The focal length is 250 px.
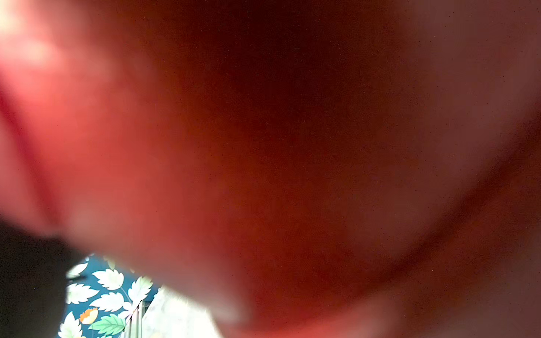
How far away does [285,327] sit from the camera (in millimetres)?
59

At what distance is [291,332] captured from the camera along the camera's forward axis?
59mm

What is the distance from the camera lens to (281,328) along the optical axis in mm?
60

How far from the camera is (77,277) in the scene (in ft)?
1.923

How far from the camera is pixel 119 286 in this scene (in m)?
0.625

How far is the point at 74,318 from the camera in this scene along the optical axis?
0.581 meters
